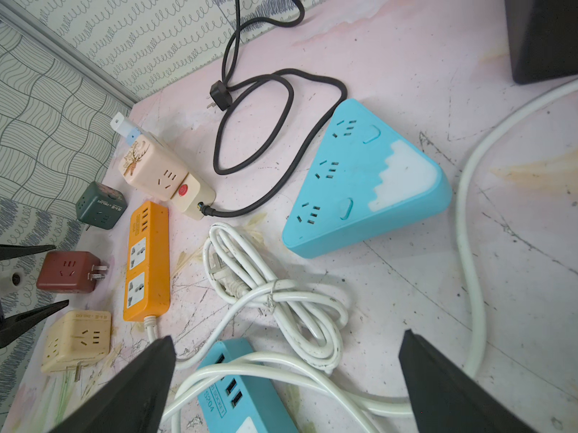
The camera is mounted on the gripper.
Which would the camera see as farther away: the spot at column 130, row 33 or the spot at column 556, row 244?
Farther: the spot at column 130, row 33
the depth at the spot at column 209, row 352?
The camera is 22.1 centimetres from the spot at column 209, row 352.
Give the depth of the spot at column 133, row 263 relative to the camera.
The spot at column 133, row 263 sits about 33.5 centimetres away.
Work out how far the spot at column 529, row 173 is from the camera's viewpoint.
I'd estimate 17.9 centimetres.
Check whether the distance from the camera to the spot at column 392, row 170 exceeds 8 centimetres.
Yes
